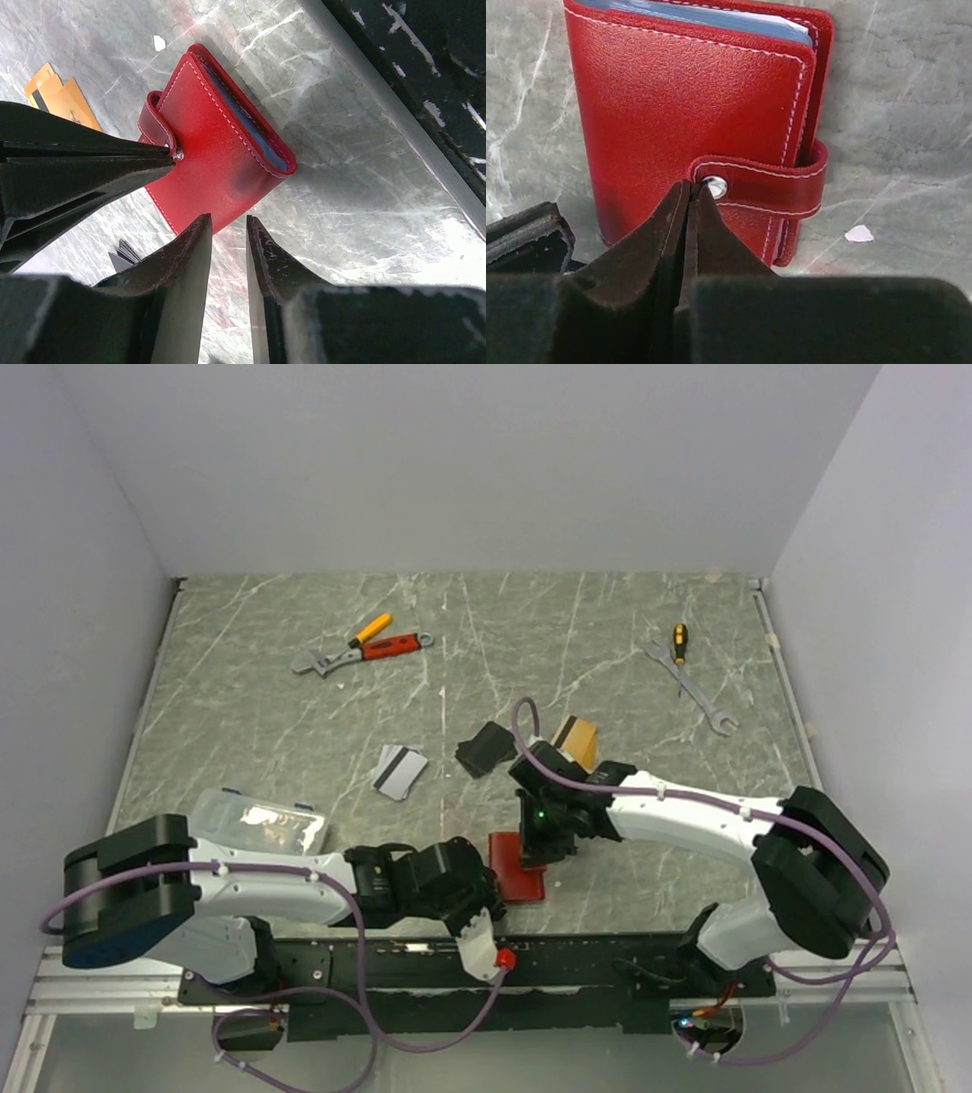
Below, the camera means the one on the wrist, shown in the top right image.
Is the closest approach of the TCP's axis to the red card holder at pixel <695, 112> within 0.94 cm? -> No.
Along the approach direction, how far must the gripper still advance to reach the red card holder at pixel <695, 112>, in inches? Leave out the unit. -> 0.5
